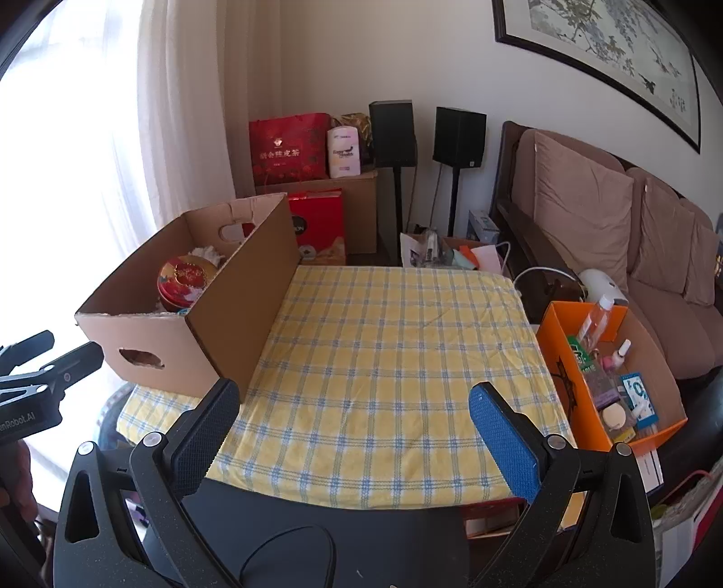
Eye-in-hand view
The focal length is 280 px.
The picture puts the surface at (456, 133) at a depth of 0.789 metres.
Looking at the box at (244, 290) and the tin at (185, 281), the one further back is the tin.
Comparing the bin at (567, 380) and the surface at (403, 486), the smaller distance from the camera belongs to the surface at (403, 486).
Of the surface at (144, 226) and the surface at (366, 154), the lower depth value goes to the surface at (144, 226).
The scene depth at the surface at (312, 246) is 0.804 metres.
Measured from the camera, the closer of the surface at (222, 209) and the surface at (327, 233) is the surface at (222, 209).
